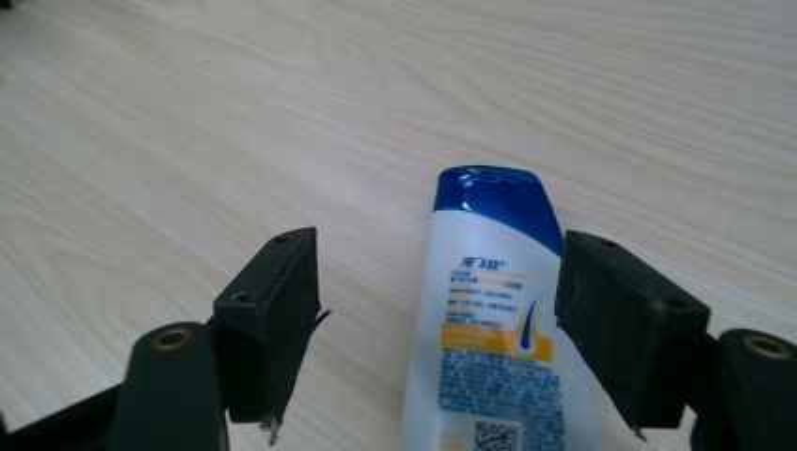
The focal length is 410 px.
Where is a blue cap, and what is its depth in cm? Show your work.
Pixel: (499, 192)
Edges: (440, 175), (554, 217)
Size in pixels = sqrt((554 - 440)**2 + (217 - 175)**2) = 121 px
True size ~ 4.6 cm
Distance = focal length * true size / size in pixels = 410 * 4.6 / 121 = 15.6 cm
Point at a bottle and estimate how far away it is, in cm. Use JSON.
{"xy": [499, 395], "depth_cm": 12.0}
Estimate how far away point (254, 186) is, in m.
0.206
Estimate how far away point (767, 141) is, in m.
0.190
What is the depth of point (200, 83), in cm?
24.5
